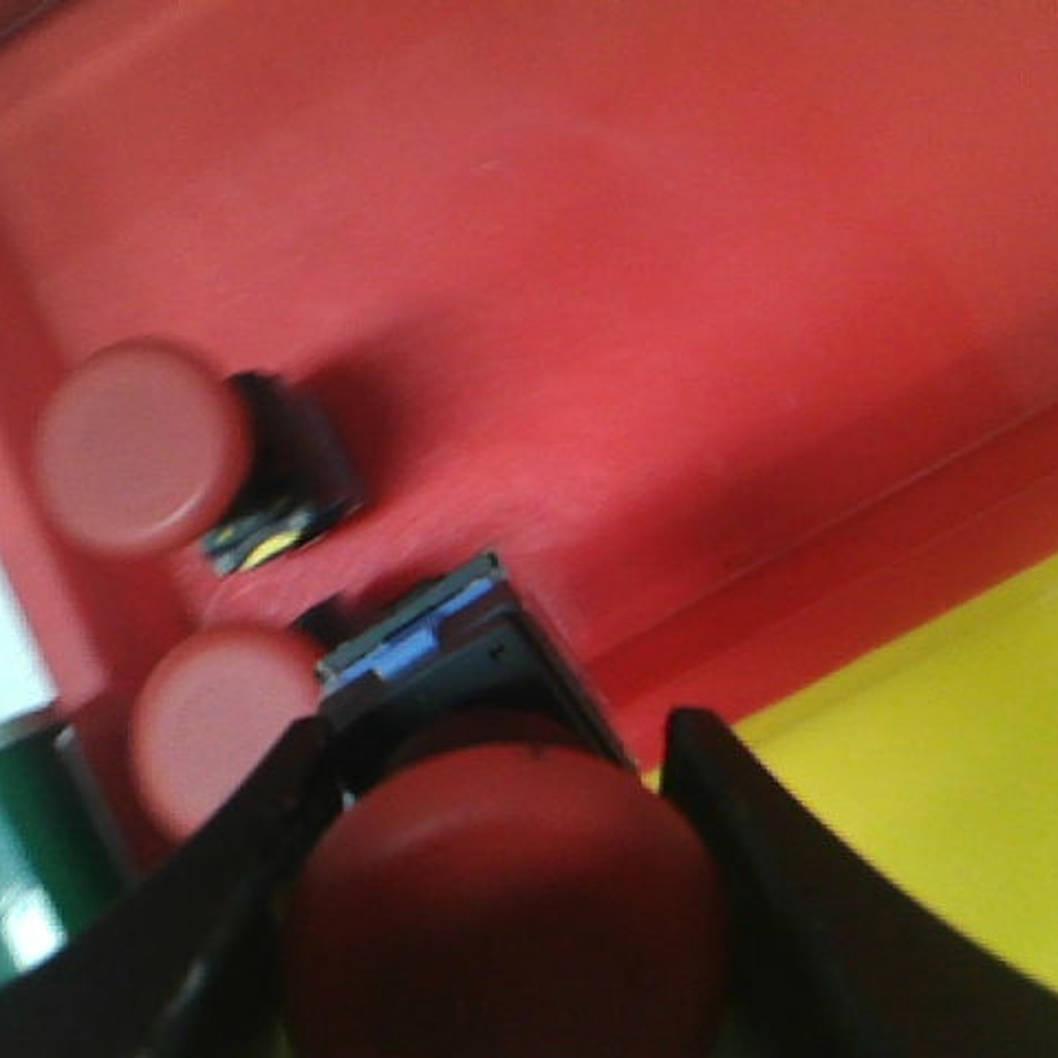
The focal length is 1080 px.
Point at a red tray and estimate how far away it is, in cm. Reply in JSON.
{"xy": [772, 320], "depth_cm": 25.0}
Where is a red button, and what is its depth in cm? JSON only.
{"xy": [144, 446], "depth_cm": 19.5}
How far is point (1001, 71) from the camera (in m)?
0.246
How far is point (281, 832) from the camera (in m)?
0.088
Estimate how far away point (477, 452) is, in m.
0.260
